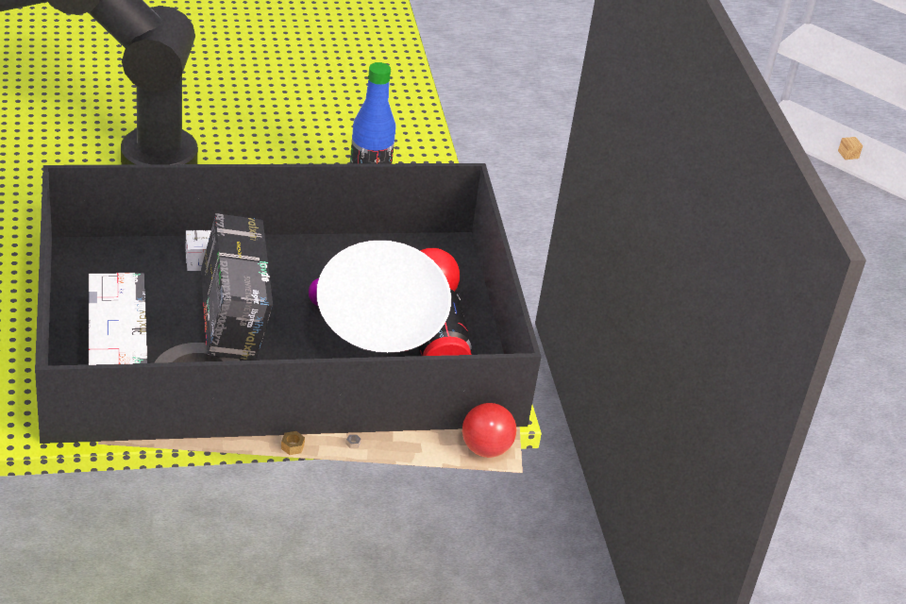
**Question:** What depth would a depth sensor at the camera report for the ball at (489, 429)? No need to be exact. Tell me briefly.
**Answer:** Depth: 2.1 m.

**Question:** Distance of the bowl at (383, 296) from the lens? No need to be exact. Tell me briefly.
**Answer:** Roughly 2.2 m from the viewpoint.

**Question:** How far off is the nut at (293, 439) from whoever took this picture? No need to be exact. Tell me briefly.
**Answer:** The camera is 2.1 m from the nut at (293, 439).

